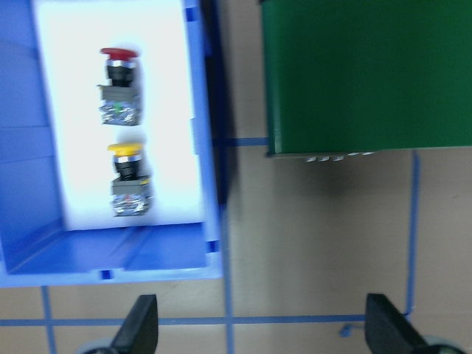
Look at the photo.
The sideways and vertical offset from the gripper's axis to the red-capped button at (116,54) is 13.5 cm left and 15.9 cm up.
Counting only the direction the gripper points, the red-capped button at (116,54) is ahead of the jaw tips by 19.8 cm.
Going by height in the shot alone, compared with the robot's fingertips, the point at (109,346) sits lower.
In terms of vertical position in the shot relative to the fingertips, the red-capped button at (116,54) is further up.
